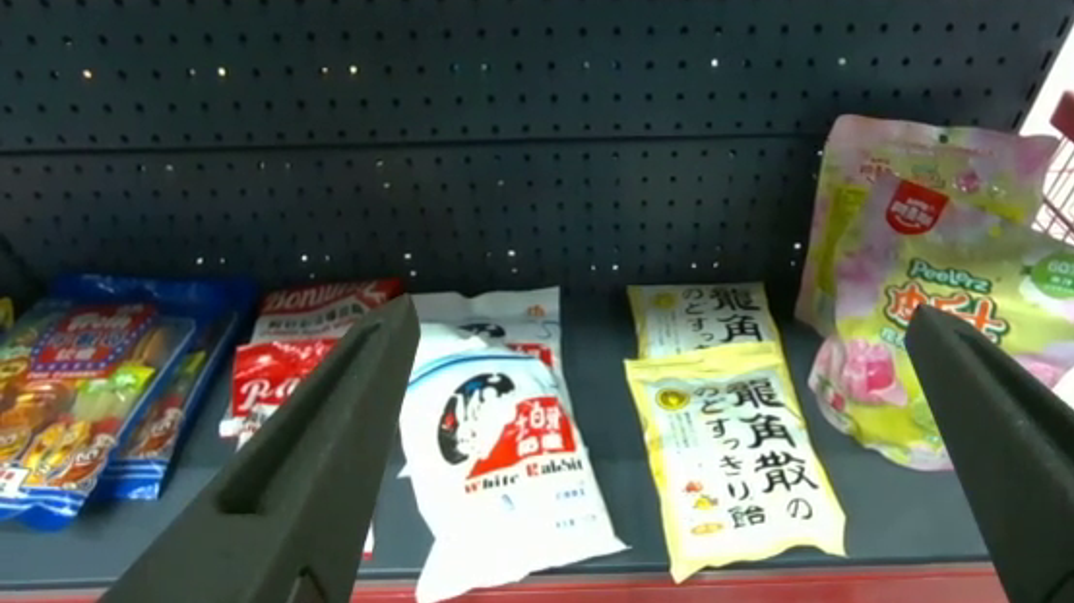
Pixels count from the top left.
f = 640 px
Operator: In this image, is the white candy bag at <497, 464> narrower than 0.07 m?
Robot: no
